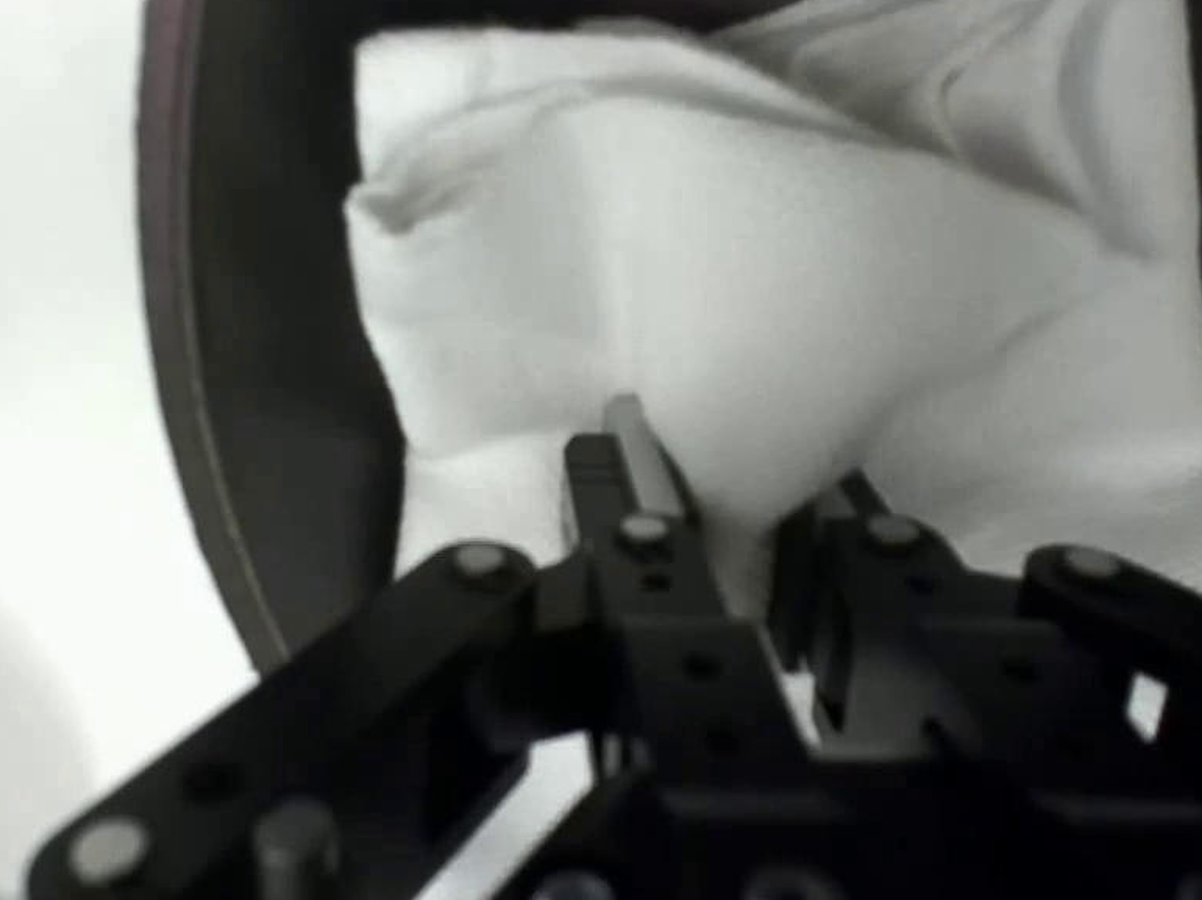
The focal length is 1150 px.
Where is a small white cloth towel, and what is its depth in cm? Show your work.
Position in the image: (818, 223)
Edges: (379, 359), (1196, 251)
Size in pixels = √((1196 - 379)² + (359 - 251)²) = 824 px
Actual size ≈ 10.8 cm
Depth = focal length · actual size / size in pixels = 1150 · 10.8 / 824 = 15.1 cm
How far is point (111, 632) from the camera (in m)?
0.256
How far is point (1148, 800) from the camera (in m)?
0.081
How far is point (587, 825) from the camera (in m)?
0.090
